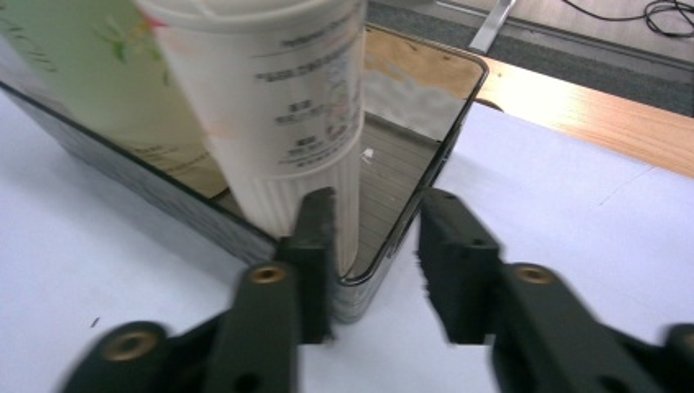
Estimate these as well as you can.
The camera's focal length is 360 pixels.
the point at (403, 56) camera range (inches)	9.0
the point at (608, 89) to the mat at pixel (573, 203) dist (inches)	50.6
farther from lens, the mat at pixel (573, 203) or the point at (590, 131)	point at (590, 131)
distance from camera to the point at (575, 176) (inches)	9.9
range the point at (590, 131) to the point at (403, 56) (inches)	7.4
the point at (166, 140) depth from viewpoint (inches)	7.2
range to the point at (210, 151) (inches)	8.2
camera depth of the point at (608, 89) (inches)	47.8
